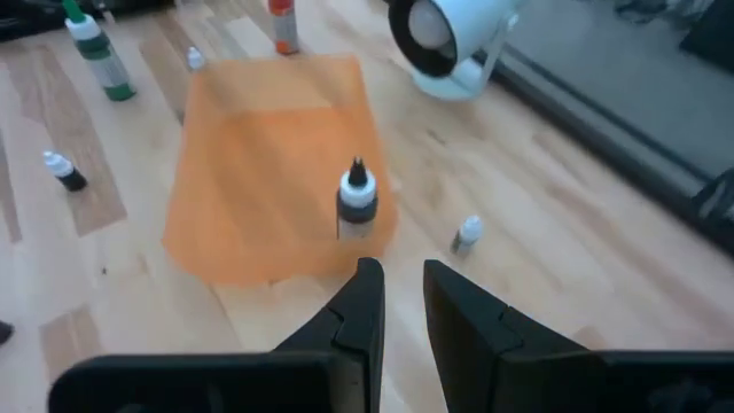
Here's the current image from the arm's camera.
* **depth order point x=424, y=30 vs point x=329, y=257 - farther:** Point x=424, y=30.
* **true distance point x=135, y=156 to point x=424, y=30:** 36.4 cm.
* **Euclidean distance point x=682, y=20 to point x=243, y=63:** 300.4 cm.
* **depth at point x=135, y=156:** 42.6 cm.
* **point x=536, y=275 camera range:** 36.1 cm.
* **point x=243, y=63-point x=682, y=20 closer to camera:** Point x=243, y=63.
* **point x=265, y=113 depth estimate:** 47.9 cm.
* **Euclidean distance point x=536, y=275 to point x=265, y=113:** 37.1 cm.
